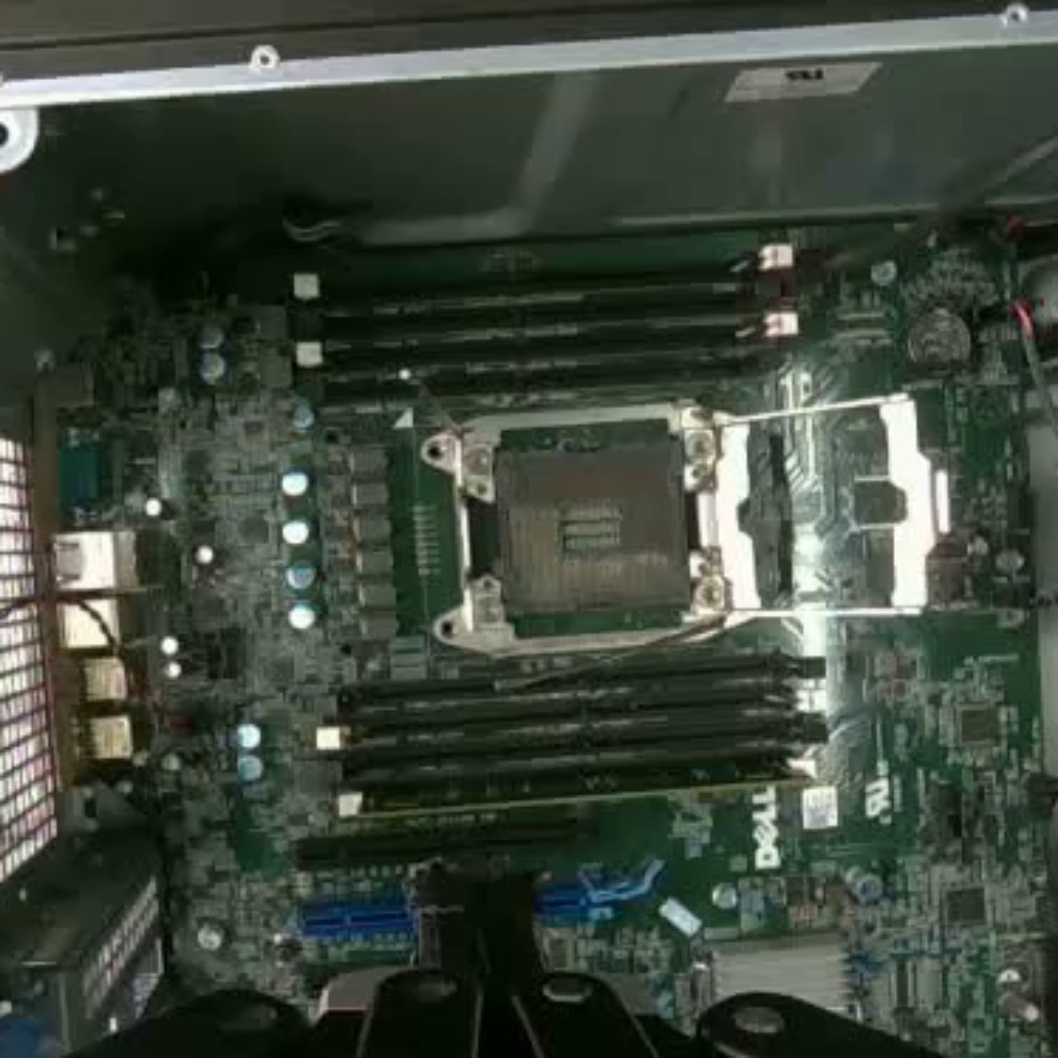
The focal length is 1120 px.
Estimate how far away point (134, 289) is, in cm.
34.7
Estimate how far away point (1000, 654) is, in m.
0.35
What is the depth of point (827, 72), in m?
0.23
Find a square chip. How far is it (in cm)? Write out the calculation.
Location: (592, 521)
Edges: (500, 530), (686, 521)
Apparent size = √((686 - 500)² + (530 - 521)²) = 186 px
True size ≈ 5.9 cm
Depth = focal length × true size / apparent size = 1120 × 5.9 / 186 = 35.5 cm
